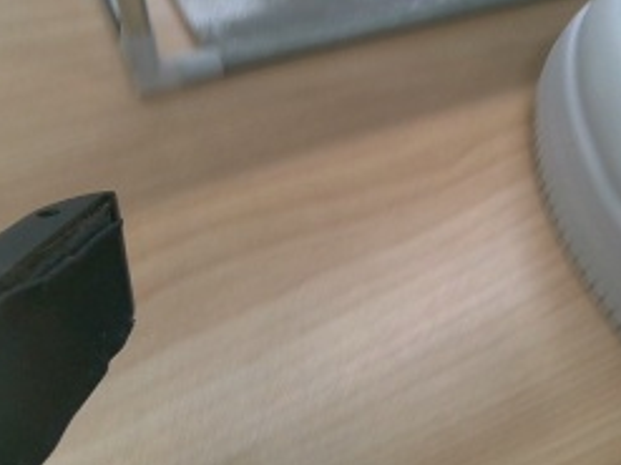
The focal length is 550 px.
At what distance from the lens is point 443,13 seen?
0.254 metres

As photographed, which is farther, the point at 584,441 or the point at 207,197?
the point at 207,197

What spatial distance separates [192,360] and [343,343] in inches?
1.70

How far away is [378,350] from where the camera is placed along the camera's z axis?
0.530 feet

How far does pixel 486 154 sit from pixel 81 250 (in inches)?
6.54

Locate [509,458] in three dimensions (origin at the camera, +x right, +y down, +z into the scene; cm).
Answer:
(5.4, 6.2, 14.5)

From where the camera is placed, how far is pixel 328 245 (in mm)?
181

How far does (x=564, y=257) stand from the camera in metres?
0.182

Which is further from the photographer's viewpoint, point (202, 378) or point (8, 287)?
point (202, 378)

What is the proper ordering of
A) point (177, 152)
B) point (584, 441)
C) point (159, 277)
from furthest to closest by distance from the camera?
1. point (177, 152)
2. point (159, 277)
3. point (584, 441)

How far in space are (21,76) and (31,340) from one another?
0.603ft

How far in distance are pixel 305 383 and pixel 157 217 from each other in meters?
0.074

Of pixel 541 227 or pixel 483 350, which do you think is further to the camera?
pixel 541 227

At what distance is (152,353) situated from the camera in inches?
6.26

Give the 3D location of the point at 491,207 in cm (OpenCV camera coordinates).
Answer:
(6.6, -0.9, 19.3)

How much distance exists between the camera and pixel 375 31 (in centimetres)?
24.4

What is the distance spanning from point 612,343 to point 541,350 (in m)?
0.024

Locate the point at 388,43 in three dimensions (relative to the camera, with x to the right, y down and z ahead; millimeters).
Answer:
(36, -86, 243)

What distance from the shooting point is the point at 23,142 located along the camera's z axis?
0.200 metres

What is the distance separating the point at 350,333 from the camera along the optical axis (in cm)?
16.4

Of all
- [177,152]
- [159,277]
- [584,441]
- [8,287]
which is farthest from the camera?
[177,152]

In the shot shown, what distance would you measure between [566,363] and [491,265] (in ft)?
0.127

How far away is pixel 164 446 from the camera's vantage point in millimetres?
145
